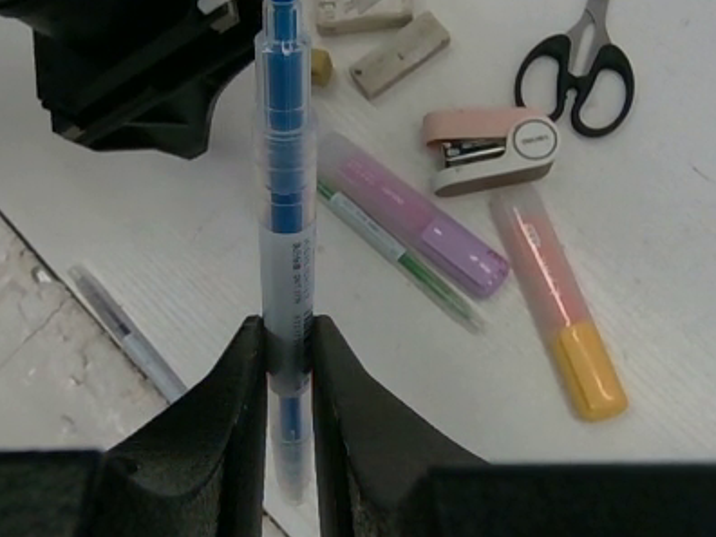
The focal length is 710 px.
### I'm about to grab the pink stapler at [492, 147]. How wide is it?
0.038 metres

### Longest side of the pink stapler at [492, 147] — how long?
0.056 metres

### Which has the larger distance to the camera, the green pen at [344, 208] or the blue pen at [284, 120]?
the green pen

### Tell me how far it is between the pink stapler at [492, 147] and the small yellow eraser at [324, 75].
0.099 metres

